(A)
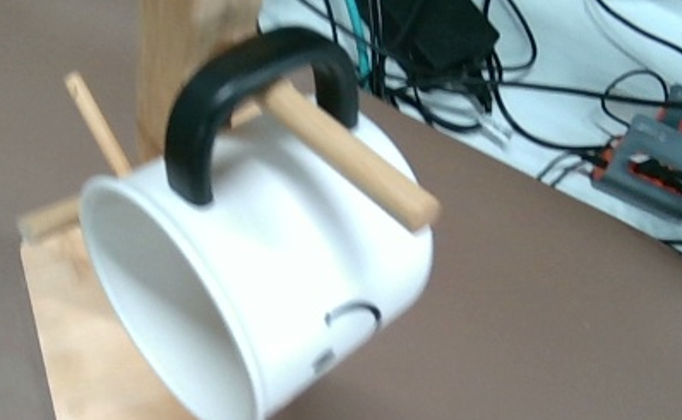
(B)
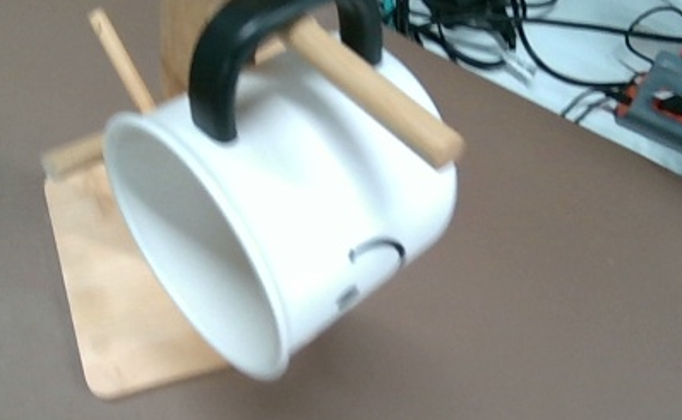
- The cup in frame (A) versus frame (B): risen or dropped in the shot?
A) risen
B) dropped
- B
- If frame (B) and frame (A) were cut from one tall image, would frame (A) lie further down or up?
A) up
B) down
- A
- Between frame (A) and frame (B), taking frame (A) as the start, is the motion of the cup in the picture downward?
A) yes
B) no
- B
